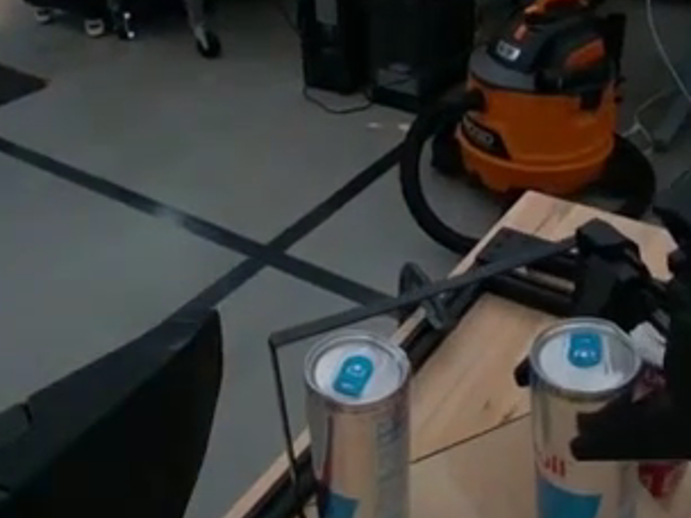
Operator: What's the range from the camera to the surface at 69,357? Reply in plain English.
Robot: From the viewpoint of this photo, the surface at 69,357 is 1885 mm away.
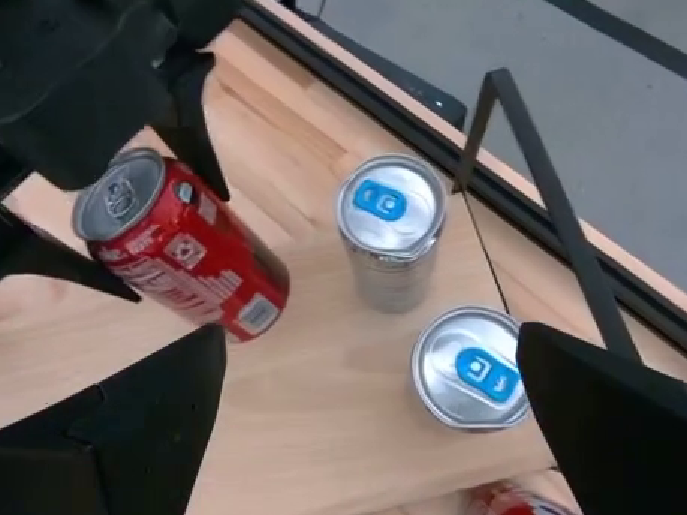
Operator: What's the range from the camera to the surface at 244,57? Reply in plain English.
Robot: From the viewpoint of this photo, the surface at 244,57 is 497 mm away.
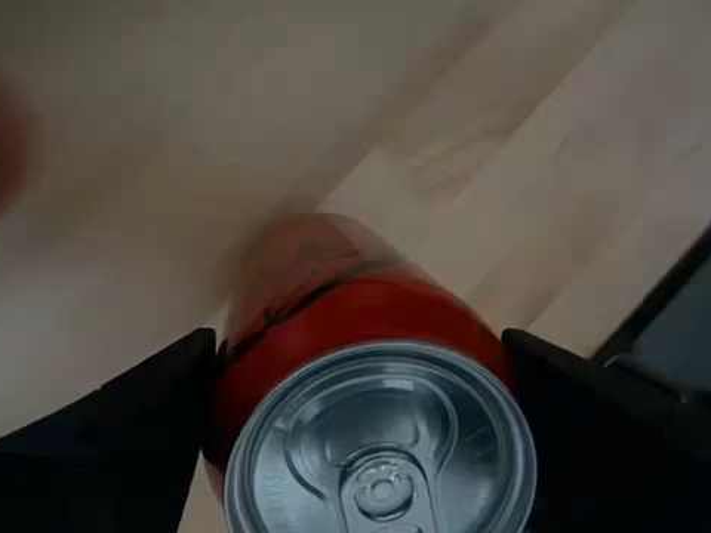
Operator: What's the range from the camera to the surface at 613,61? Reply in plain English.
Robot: From the viewpoint of this photo, the surface at 613,61 is 250 mm away.
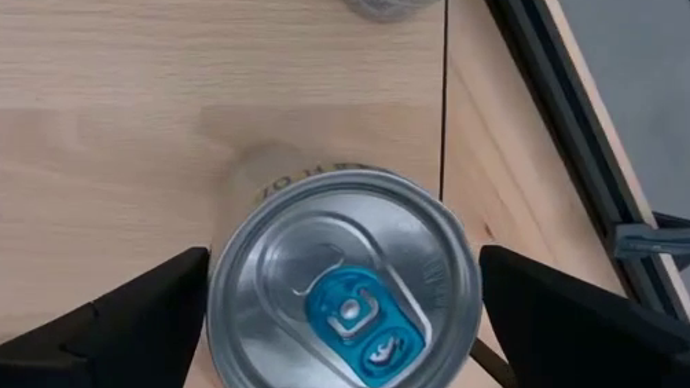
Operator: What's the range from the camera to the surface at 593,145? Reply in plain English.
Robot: From the viewpoint of this photo, the surface at 593,145 is 274 mm away.
